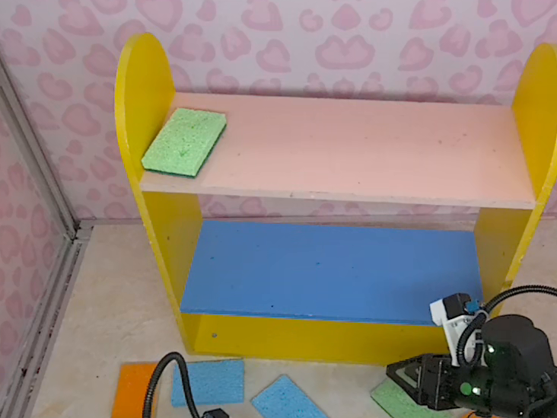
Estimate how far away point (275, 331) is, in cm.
104.4
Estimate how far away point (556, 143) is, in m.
0.632
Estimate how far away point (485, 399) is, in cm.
68.9
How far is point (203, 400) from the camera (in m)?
0.953
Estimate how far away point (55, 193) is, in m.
1.175
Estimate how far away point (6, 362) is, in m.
1.044
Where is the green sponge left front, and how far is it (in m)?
(186, 142), 0.727 m
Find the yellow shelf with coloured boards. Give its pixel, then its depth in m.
(252, 119), 1.034 m
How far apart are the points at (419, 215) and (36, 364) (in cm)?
82.9
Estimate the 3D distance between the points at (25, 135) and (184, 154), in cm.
52.8
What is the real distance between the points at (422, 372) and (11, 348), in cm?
78.1
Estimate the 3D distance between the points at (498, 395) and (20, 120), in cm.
93.5
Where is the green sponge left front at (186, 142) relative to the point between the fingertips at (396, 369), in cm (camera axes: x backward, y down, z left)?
7.4, -30.3, 28.0
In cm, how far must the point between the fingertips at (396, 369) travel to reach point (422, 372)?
8.4
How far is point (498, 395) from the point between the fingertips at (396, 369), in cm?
16.8
